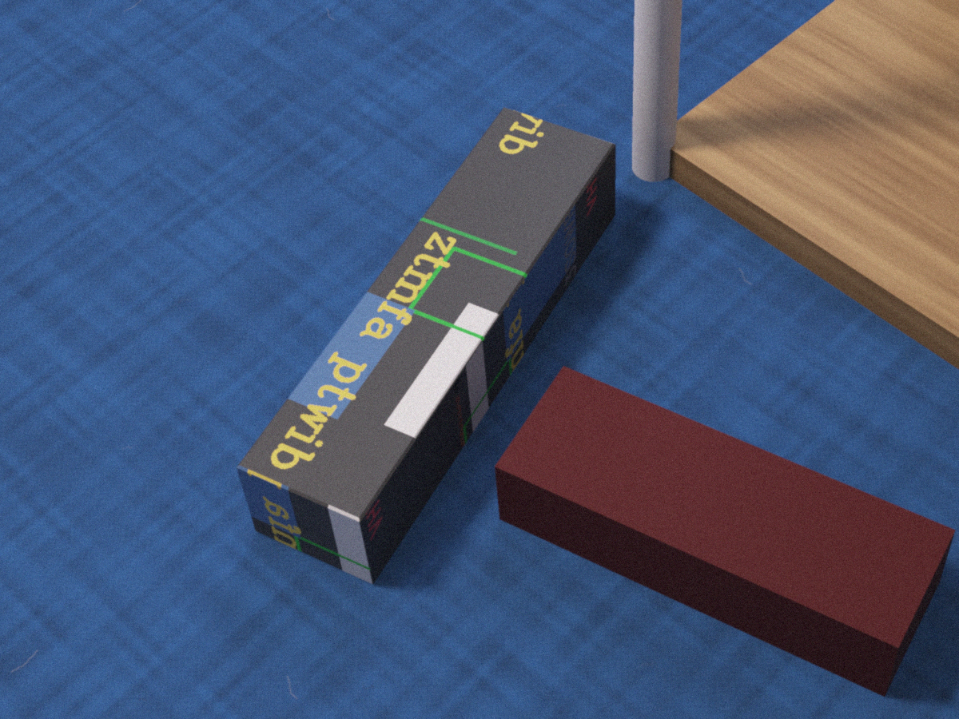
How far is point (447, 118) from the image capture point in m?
0.669

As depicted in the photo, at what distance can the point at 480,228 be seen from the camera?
1.905ft

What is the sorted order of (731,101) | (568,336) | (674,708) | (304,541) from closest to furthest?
(674,708)
(304,541)
(568,336)
(731,101)

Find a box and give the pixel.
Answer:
(430, 345)

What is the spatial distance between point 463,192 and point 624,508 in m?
0.137

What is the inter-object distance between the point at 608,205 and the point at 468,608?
167 mm

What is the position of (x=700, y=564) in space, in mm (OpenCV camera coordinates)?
(66, 61, 507)

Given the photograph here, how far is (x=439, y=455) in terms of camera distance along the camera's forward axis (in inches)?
21.78

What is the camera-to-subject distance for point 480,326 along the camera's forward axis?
554mm

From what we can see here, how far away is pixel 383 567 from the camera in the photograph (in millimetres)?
543

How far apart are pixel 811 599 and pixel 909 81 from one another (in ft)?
0.790

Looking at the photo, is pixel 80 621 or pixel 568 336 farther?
pixel 568 336

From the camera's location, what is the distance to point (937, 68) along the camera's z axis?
649 mm

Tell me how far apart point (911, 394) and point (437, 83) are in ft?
0.756

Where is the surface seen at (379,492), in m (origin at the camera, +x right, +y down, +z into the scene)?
(-0.031, 0.040, 0.517)

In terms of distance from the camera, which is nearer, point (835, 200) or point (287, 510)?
point (287, 510)

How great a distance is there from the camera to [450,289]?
0.565 meters

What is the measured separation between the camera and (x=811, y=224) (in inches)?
23.78
